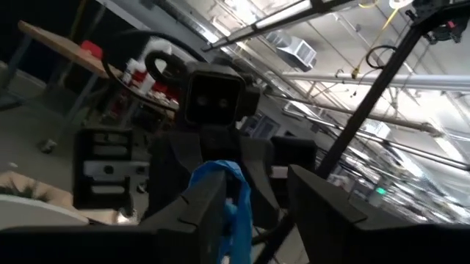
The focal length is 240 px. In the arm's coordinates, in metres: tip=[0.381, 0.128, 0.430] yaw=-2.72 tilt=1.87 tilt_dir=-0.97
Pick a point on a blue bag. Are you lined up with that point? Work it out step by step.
Blue bag: at (236, 243)
Going straight down, the gripper lands at: (243, 200)
Error right in the image ≈ 0.005 m (measured in the arm's xy plane; from this camera angle, the point appears left of the landing spot)
Error up in the image ≈ -0.009 m
Image right, in the arm's axes = (cos(yaw), sin(yaw)) = (cos(-2.72), sin(-2.72)) = (-0.912, -0.409)
Image up, in the arm's axes = (-sin(yaw), cos(yaw)) = (0.409, -0.912)
Move = error right × image right + error up × image up = 0.005 × (-0.912, -0.409) + (-0.009) × (0.409, -0.912) = (-0.008, 0.006) m
Goal = tip + move = (0.381, 0.128) + (-0.008, 0.006) = (0.373, 0.134) m
Length of the move = √((-0.008)² + 0.006²) = 0.010 m
Lined up (within 0.02 m)? 0.010 < 0.02, so yes
